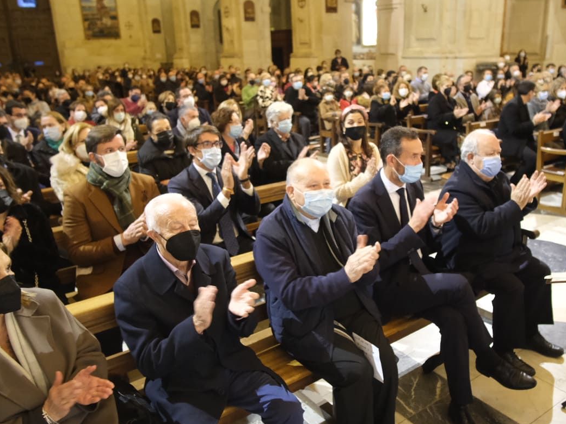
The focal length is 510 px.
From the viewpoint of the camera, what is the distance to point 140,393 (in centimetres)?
232

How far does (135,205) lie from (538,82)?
6.64 metres

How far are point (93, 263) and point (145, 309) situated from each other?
124cm

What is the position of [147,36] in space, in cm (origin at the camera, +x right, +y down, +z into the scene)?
(-657, -860, 2616)

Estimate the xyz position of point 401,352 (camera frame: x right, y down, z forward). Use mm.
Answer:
(816, 967, 3440)

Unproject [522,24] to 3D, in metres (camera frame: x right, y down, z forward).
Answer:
(8.03, -6.29, 16.83)

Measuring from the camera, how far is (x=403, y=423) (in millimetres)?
2787

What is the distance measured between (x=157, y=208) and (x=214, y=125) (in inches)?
111

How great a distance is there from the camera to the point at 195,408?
7.03 feet

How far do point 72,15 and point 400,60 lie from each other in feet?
53.2

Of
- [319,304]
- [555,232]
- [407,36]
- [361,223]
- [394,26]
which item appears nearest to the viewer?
[319,304]

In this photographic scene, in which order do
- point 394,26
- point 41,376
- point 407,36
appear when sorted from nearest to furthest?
point 41,376
point 407,36
point 394,26

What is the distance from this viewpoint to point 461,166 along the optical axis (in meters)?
3.21

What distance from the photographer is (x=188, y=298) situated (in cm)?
221

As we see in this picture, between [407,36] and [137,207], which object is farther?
[407,36]

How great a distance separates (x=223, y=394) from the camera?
2228mm

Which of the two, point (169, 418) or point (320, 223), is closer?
point (169, 418)

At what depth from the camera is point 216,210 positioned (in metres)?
3.37

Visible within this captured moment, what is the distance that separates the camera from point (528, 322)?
333 cm

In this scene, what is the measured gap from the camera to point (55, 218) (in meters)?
4.94

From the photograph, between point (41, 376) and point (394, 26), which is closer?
point (41, 376)

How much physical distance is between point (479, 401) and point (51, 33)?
2581cm

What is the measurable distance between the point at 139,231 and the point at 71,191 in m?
0.65
